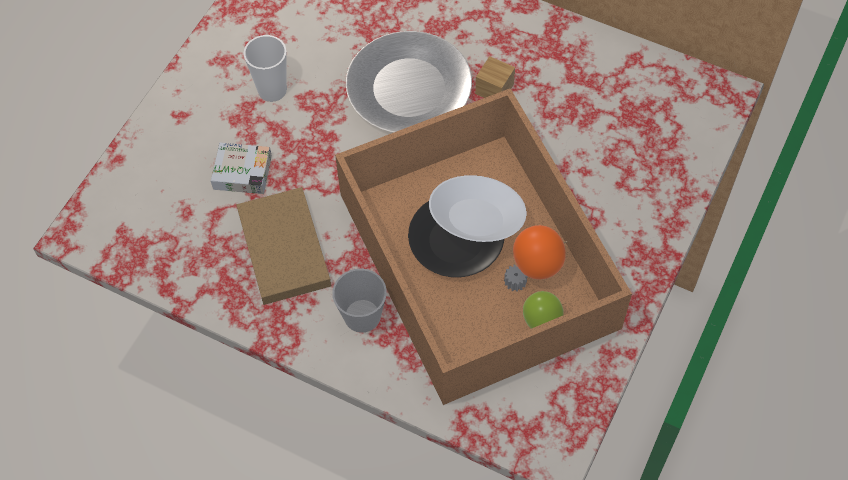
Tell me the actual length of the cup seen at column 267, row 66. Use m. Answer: 0.11m
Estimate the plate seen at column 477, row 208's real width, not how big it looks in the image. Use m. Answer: 0.15m
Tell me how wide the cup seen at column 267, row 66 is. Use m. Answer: 0.06m
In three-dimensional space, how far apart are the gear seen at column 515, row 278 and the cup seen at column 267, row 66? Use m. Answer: 0.57m
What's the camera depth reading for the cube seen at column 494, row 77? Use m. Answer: 2.14m
